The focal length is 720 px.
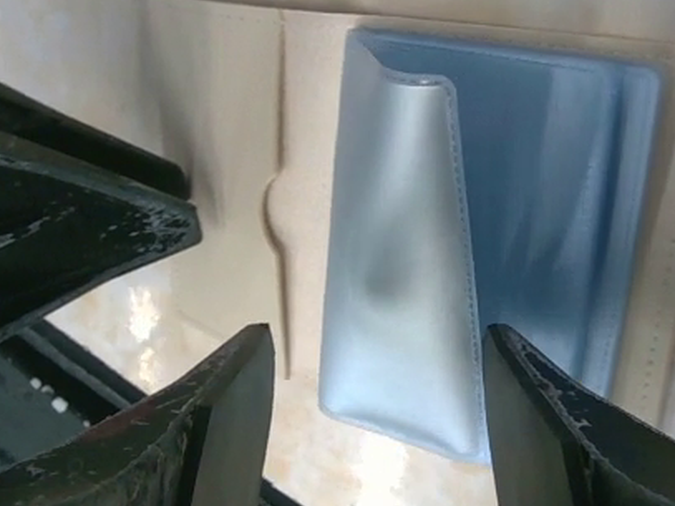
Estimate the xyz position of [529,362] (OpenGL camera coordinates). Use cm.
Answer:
(3.2, -1.8, -11.5)

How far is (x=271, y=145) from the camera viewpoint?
0.660ft

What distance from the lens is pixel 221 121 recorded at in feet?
0.693

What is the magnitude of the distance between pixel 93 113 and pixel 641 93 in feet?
0.608

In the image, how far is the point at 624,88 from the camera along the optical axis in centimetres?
13.0

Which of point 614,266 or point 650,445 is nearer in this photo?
point 650,445

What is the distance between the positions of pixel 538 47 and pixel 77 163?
0.374 ft

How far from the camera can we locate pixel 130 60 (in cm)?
23.0

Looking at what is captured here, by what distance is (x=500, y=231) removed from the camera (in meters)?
0.151

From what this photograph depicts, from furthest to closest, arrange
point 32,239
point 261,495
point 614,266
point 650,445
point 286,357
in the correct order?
point 261,495
point 286,357
point 32,239
point 614,266
point 650,445

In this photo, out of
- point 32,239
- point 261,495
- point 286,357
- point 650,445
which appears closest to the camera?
point 650,445

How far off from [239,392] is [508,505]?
48 mm

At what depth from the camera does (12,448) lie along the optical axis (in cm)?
37.0

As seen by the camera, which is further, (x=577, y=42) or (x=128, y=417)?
(x=577, y=42)

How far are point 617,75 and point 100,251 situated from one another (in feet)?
0.442

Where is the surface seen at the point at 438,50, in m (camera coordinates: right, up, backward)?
(0.022, 0.043, -0.149)

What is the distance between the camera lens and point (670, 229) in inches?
5.39

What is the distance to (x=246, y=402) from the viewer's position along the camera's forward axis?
0.118m

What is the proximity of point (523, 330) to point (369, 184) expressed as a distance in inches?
1.84

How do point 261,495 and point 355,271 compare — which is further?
point 261,495

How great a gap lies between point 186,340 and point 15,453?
0.565 ft

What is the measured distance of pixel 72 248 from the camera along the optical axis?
0.622 feet

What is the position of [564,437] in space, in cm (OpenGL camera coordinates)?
(2.8, -2.2, -8.5)
